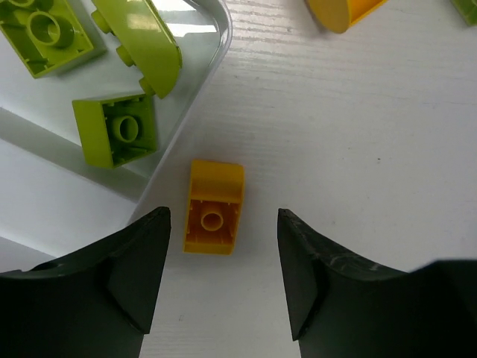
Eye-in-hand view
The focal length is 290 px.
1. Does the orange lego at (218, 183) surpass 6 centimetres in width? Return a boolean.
False
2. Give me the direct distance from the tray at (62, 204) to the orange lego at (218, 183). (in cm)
Just about 9.8 centimetres.
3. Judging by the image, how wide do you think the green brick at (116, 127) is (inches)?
Maybe 1.5 inches.
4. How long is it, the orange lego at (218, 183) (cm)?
About 5.8 centimetres, I think.
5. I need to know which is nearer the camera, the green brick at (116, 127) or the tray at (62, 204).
Closer: the green brick
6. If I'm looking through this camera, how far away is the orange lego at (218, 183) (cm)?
About 17.0 centimetres from the camera.
